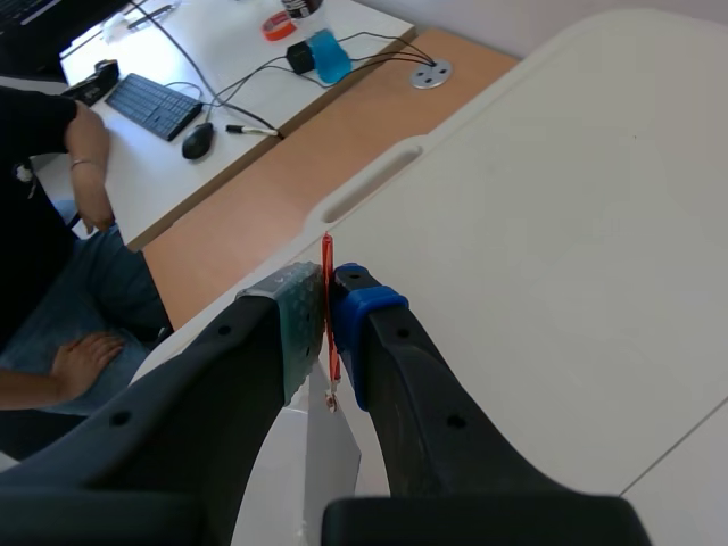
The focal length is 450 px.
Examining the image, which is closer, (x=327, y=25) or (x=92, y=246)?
(x=327, y=25)

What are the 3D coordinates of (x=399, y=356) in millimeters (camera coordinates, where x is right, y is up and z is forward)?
(5, -16, 82)

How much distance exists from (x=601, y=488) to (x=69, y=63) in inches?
74.02

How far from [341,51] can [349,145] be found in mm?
224

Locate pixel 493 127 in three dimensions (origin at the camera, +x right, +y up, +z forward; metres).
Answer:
(0.098, 0.115, 0.357)

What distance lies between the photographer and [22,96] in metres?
0.930

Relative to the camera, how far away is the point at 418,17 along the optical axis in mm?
883

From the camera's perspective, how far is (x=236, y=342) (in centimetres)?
8.5

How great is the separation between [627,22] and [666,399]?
314mm

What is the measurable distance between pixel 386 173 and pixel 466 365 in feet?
0.626

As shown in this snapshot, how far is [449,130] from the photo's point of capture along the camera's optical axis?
1.223ft

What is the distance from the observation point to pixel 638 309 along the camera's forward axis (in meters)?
0.248

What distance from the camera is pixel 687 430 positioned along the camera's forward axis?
211 mm

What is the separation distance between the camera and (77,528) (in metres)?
0.041

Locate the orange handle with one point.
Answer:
(328,255)

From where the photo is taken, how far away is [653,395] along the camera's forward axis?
22.4 centimetres

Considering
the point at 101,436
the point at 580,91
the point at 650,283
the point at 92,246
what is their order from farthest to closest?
1. the point at 92,246
2. the point at 580,91
3. the point at 650,283
4. the point at 101,436

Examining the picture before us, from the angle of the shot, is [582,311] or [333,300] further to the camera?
[582,311]
